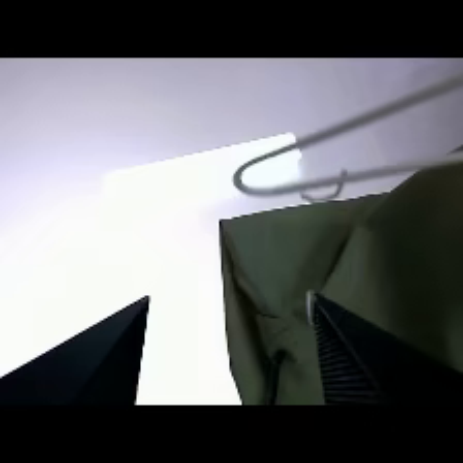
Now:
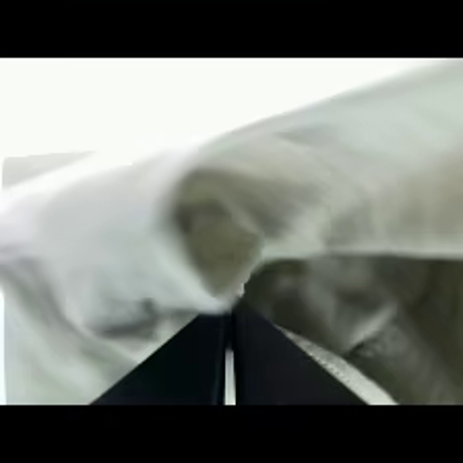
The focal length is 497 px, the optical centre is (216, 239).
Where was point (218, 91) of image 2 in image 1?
[301, 166]
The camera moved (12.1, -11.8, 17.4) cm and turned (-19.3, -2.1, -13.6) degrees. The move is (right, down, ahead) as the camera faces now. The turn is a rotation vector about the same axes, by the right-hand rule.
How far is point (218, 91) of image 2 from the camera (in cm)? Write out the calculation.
In image 1: (301, 166)
Lens distortion: small
Corrected for the turn = (301, 166) rotated by (19.3, 2.1, 13.6) degrees = (368, 7)
Parallax in x = 368 − 218 = 150 px
Pixels from centre = 368 − 216 = 152 px
Depth = (focal length × move right − pixels from centre × move ahead) ÷ parallax = (497 × 12.1 − 152 × 17.4) ÷ 150 = (6013.7 − 2644.8) ÷ 150 = 3368.9 ÷ 150 = 22.5 cm
